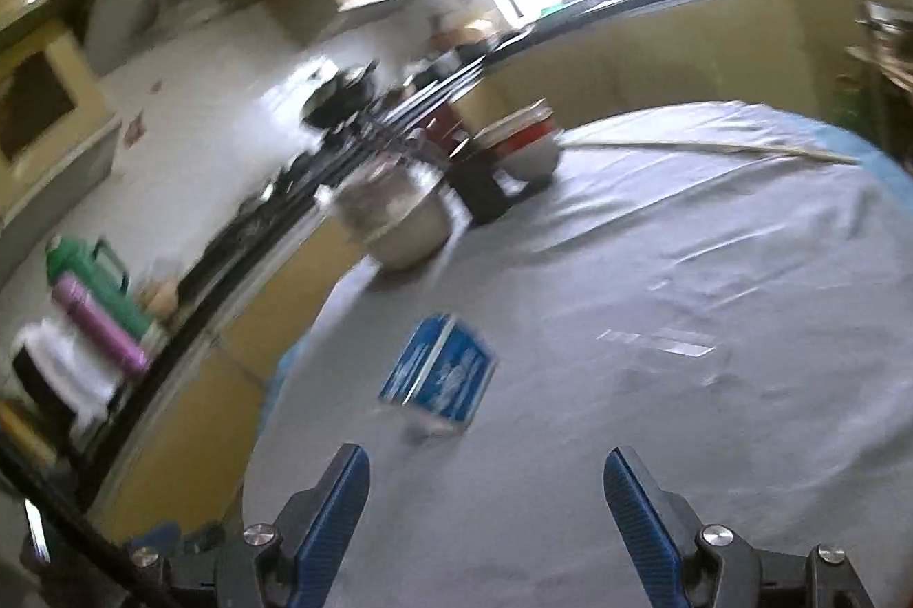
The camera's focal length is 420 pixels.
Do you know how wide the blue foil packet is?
Looks like 7.8 cm.
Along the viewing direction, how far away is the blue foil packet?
That's 34.2 cm.
